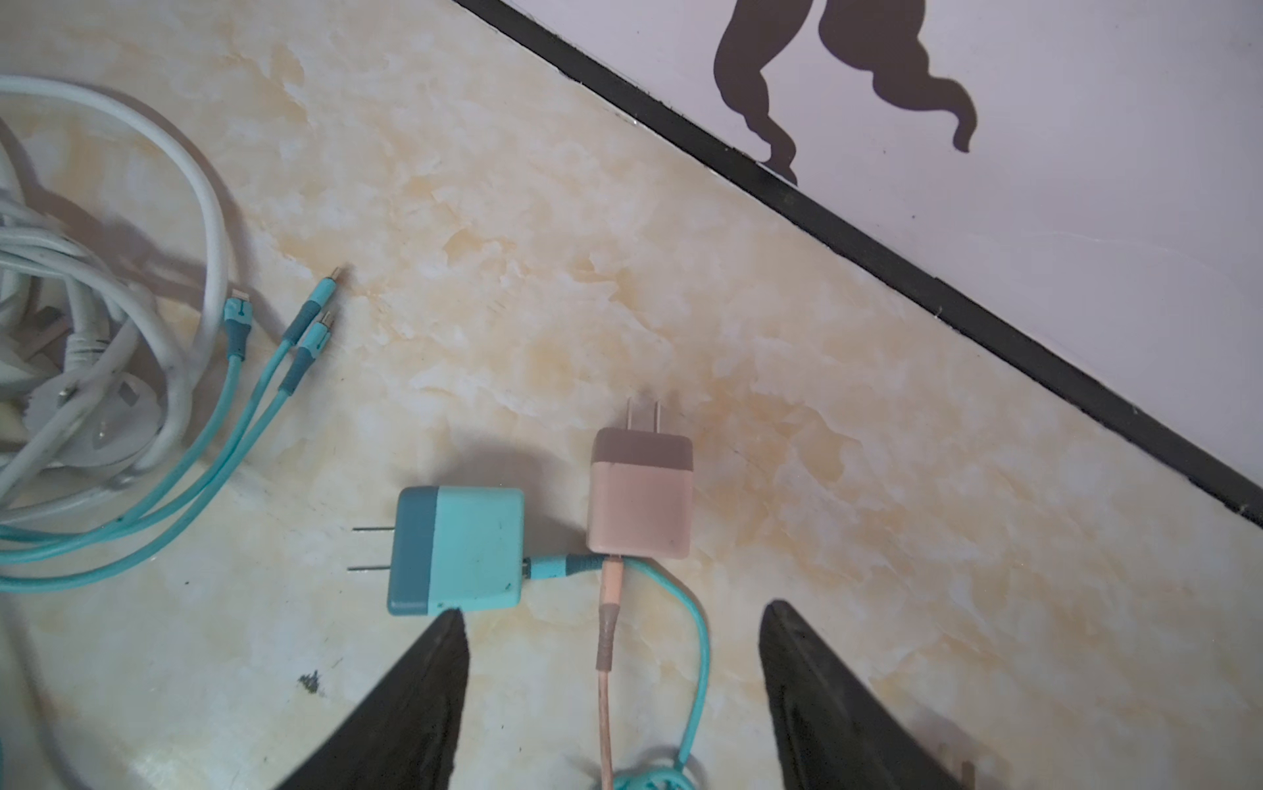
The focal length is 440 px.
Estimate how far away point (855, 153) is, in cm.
25.3
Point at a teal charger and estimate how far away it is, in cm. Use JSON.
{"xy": [458, 528], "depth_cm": 16.4}
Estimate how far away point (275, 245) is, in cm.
20.9
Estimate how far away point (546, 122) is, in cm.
24.8
